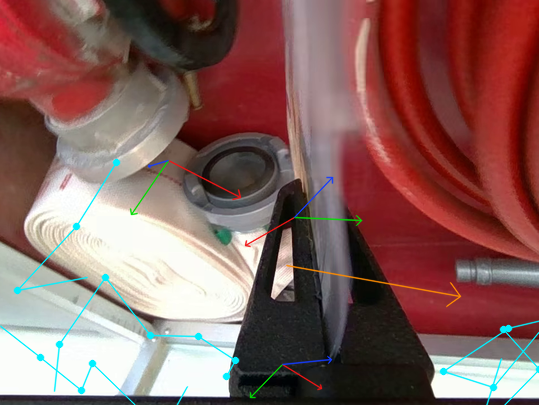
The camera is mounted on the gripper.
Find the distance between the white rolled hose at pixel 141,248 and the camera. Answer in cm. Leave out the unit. 34.9
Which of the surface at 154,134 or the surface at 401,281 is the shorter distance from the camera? surface at 154,134
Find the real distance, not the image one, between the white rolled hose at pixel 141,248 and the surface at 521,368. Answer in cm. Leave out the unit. 40.6
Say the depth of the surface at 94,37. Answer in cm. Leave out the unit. 19.6
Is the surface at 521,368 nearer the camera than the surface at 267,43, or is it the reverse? surface at 267,43
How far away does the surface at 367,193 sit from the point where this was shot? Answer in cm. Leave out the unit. 43.0
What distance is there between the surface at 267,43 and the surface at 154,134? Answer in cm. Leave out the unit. 11.5
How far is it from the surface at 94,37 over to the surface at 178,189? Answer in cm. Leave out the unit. 16.4
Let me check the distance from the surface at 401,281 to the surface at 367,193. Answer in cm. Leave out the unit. 14.6
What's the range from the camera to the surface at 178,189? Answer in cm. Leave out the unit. 34.2
